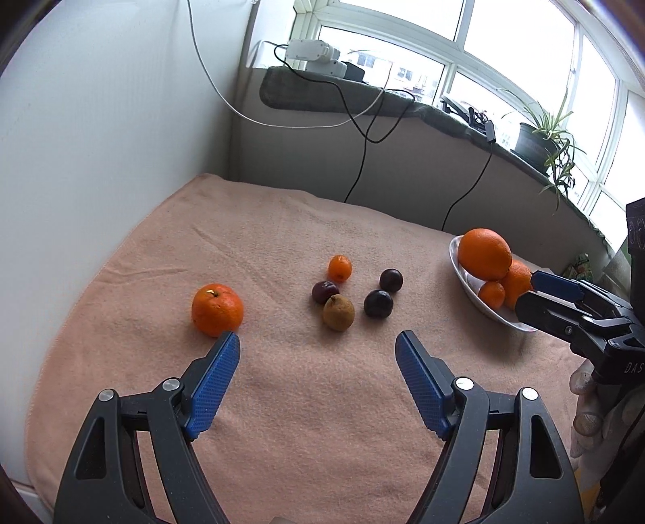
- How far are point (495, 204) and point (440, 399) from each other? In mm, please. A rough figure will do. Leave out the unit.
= 609
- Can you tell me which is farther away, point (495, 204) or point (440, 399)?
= point (495, 204)
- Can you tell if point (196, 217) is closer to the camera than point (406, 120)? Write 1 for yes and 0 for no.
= 1
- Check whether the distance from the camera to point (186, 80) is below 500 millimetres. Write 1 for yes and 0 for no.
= 1
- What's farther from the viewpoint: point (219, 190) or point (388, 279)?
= point (219, 190)
